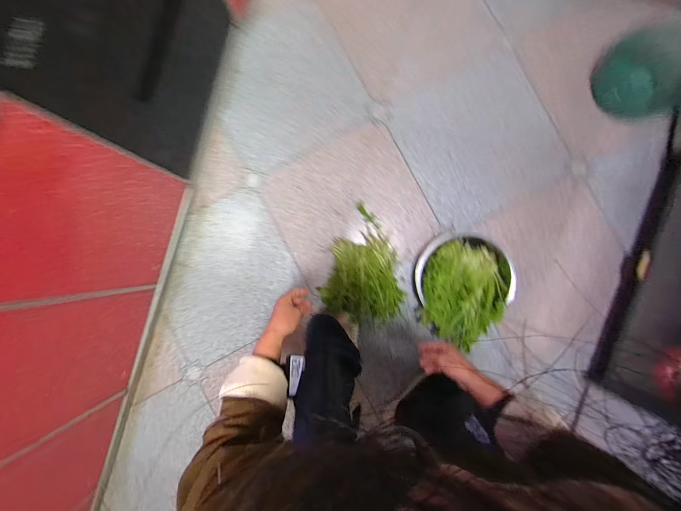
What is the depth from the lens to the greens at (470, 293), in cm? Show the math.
Edge pixels: (463, 234), (463, 351)
Physical span across the line of sight: about 42.9 cm
Span in pixels = 351 - 234 = 117 px
Focal length: about 300 px
Depth = focal length * physical span / span in pixels = 300 * 42.9 / 117 = 110.0 cm
